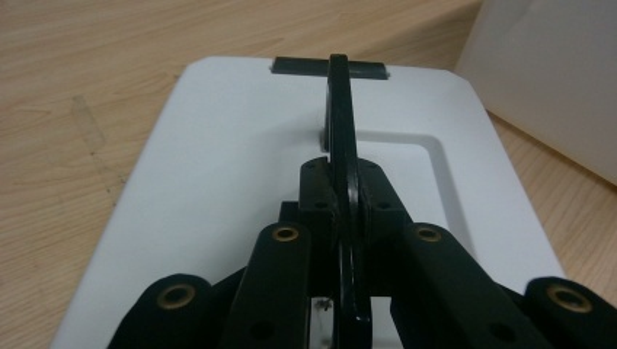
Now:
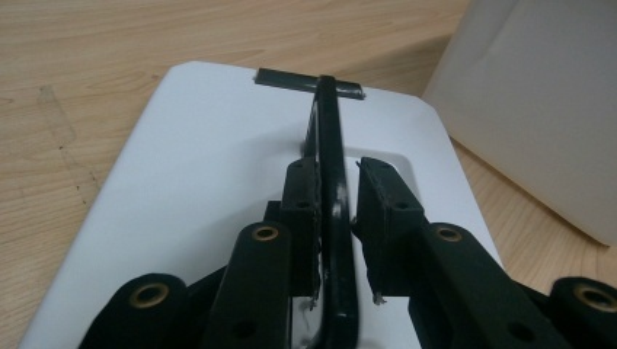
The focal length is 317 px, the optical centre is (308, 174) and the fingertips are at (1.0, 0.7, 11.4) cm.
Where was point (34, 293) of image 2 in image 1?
[72, 292]
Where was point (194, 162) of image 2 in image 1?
[212, 160]
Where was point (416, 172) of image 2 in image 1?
[449, 154]
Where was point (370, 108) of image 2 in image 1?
[395, 87]
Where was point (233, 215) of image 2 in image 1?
[254, 213]
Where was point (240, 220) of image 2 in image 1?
[262, 218]
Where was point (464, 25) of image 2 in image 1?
out of view
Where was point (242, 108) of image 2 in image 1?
[258, 100]
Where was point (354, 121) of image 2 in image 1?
[377, 103]
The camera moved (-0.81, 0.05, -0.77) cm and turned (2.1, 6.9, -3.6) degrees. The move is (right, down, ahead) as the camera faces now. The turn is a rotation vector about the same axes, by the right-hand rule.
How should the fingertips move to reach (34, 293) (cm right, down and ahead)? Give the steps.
Match in image 1: (72, 292)
Lens distortion: small
With the camera's turn undone = (72, 292) rotated by (-2.1, -6.9, 3.6) degrees = (-6, 301)
Shift in x = -6 − 34 = -40 px
Pixels from centre = -6 − 308 = -314 px
Depth = (focal length × move right − pixels from centre × move ahead) / shift = (317 × (-0.81) − (-314) × (-0.77)) / (-40) = (-256.77 − 241.78) / (-40) = -498.55 / (-40) = 12.5 cm
Right of the camera = (x − centre x) × depth / focal length = (34 − 308) × 12.5 / 317 = -10.8 cm
Down from the camera = (y − centre y) × depth / focal length = (293 − 174) × 12.5 / 317 = 4.7 cm
Offset = (right, down, depth) − fingertips = (-10.8, 4.7, 12.5) − (1.0, 0.7, 11.4) = (-11.8, 4.0, 1.1) cm
Would closing now pinch that exact spot? no
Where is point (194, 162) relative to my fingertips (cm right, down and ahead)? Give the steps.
Match in image 1: (212, 160)
Lens distortion: small
With the camera's turn undone = (212, 160) rotated by (-2.1, -6.9, 3.6) degrees = (169, 164)
Shift in x = 169 − 194 = -25 px
Pixels from centre = 169 − 308 = -139 px
Depth = (focal length × move right − pixels from centre × move ahead) / shift = (317 × (-0.81) − (-139) × (-0.77)) / (-25) = (-256.77 − 107.03) / (-25) = -363.8 / (-25) = 14.6 cm
Right of the camera = (x − centre x) × depth / focal length = (194 − 308) × 14.6 / 317 = -5.3 cm
Down from the camera = (y − centre y) × depth / focal length = (162 − 174) × 14.6 / 317 = -0.6 cm
Offset = (right, down, depth) − fingertips = (-5.3, -0.6, 14.6) − (1.0, 0.7, 11.4) = (-6.3, -1.3, 3.2) cm
Would closing now pinch that exact spot? no
